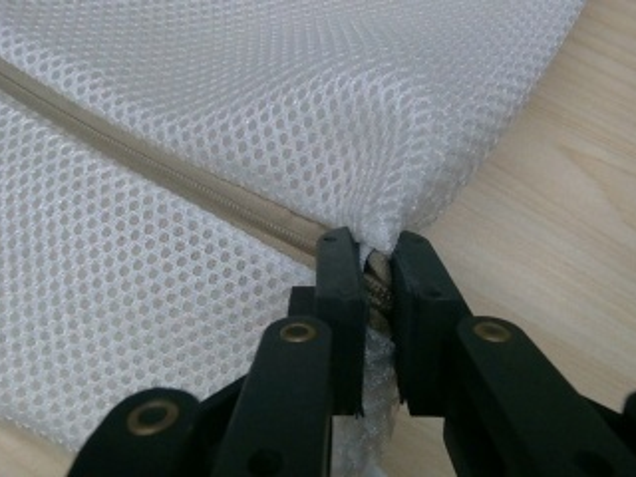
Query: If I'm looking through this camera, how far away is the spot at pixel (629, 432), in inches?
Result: 2.2 in.
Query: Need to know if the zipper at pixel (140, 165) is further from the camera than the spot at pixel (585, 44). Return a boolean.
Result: False
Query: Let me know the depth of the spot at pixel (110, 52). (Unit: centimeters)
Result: 16.1 cm.
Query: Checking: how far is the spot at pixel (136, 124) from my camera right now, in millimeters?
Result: 138 mm.
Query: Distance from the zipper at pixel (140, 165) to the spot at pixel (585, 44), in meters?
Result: 0.189 m.
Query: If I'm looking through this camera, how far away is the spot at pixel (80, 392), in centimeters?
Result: 11.9 cm.
